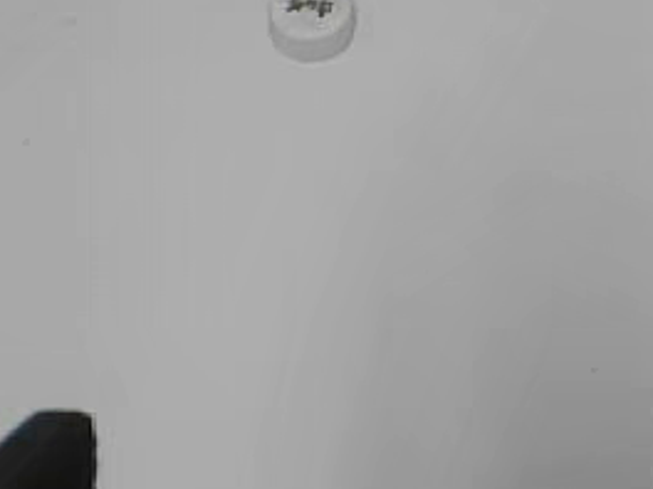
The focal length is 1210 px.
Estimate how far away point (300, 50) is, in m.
0.424
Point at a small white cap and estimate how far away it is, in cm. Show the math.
Pixel: (312, 11)
Edges: (270, 18), (354, 18)
Size in the image = 354 - 270 = 84 px
True size ~ 2.9 cm
Distance = focal length * true size / size in the image = 1210 * 2.9 / 84 = 41.8 cm
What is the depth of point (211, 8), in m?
0.439
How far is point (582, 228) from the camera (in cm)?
39.9
